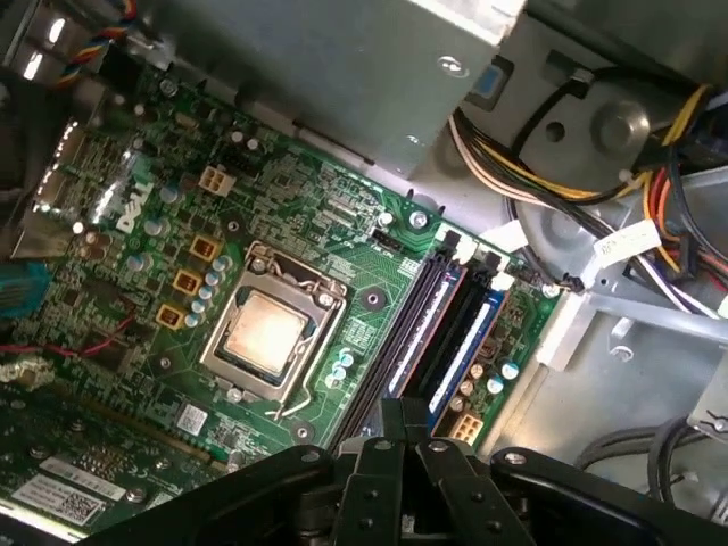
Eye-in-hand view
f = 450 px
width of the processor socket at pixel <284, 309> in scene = 5.0 centimetres
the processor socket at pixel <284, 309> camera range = 21.2 centimetres
